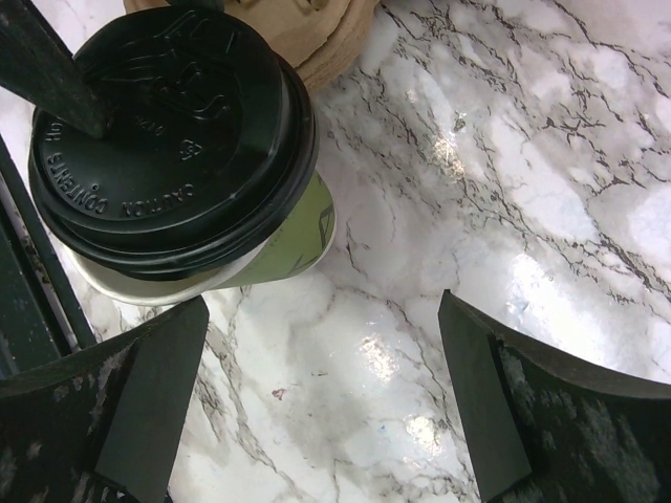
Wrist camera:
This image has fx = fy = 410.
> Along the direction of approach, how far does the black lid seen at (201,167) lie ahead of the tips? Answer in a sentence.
Ignoring sideways offset, the black lid seen at (201,167) is ahead of the fingertips along the gripper's axis by 1 cm.
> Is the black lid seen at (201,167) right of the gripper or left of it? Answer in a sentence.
The lateral correction needed for the black lid seen at (201,167) is to the left.
